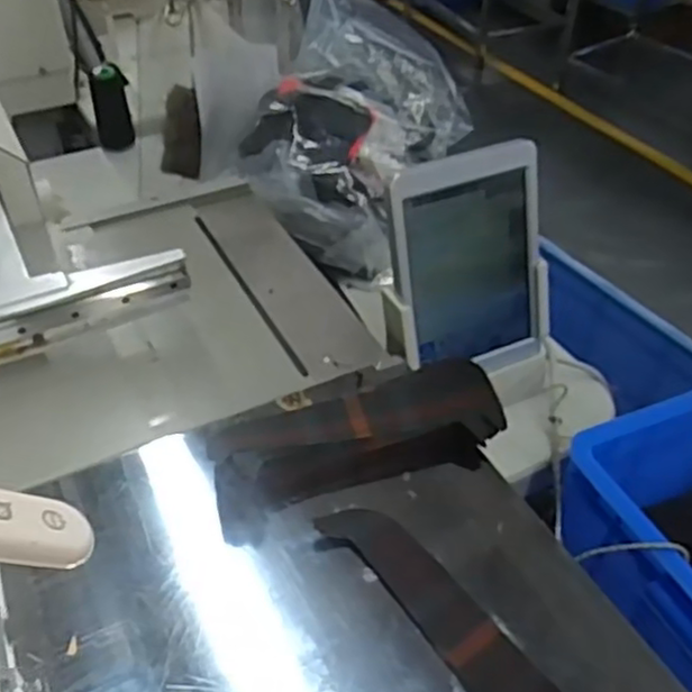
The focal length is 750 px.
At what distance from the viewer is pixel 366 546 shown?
474 millimetres

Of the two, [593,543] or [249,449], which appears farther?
[593,543]

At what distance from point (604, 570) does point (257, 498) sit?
32.6cm

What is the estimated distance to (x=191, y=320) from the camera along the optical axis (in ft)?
2.11

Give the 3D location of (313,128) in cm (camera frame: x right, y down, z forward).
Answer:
(-3.8, -25.5, 88.4)

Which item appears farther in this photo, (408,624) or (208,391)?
(208,391)

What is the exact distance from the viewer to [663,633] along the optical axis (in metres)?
0.58

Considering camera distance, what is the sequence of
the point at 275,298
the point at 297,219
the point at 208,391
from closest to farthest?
the point at 208,391 → the point at 275,298 → the point at 297,219

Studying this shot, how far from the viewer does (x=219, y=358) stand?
62.3cm

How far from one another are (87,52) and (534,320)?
2.846 ft

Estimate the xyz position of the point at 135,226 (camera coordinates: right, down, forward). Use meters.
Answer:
(-0.211, -0.119, 0.749)

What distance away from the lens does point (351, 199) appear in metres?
0.84

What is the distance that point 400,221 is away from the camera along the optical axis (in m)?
0.62

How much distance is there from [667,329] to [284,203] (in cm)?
77.2

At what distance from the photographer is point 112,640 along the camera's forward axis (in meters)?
0.43

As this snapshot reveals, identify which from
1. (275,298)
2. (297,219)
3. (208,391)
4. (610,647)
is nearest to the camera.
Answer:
(610,647)

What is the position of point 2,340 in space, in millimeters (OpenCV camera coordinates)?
(-258, -4, 561)

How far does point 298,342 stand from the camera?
0.64 m

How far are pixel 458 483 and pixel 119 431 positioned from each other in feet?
0.87

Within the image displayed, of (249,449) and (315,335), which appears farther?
(315,335)

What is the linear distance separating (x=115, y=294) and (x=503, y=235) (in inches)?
13.56

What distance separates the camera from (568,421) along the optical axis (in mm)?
713

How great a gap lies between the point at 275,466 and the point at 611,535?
30.9cm
